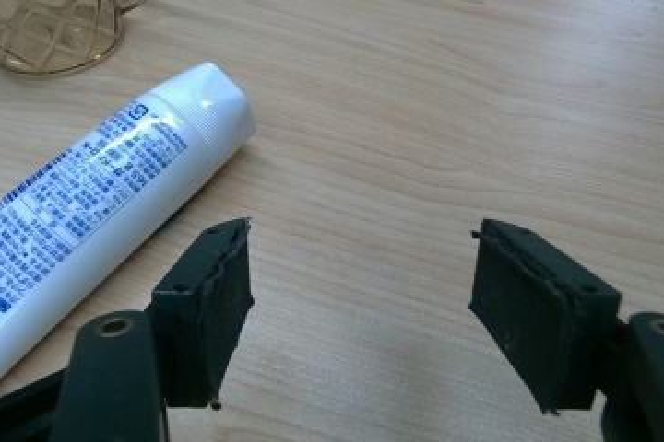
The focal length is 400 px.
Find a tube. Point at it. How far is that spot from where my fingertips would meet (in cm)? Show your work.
Where the fingertips would meet: at (359, 244), depth ≈ 11.2 cm
Tube: at (34, 253), depth ≈ 11.9 cm
Ahead = object depth - fingertip depth = 11.9 - 11.2 = 0.7 cm
Right of the fingertips ≈ -9.7 cm
Down from the fingertips ≈ 0.3 cm
Distance = √(ahead² + right² + down²) = √(0.7² + (-9.7)² + 0.3²) = 9.7 cm
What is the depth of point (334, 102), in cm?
20.1
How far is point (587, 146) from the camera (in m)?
0.190
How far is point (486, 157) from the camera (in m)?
0.183
